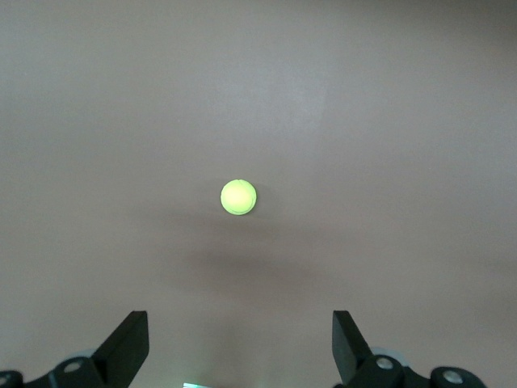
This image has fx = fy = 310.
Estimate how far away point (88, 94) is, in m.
0.597
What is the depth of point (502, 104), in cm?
57.1
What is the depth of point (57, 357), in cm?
69.0
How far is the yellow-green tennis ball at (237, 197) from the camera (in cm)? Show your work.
Real size ≈ 6.5 cm
Edge pixels: (220, 197), (256, 197)
Size in the image = 256 - 220 = 36 px
Depth = focal length · real size / size in the image = 310 · 6.5 / 36 = 56.0 cm
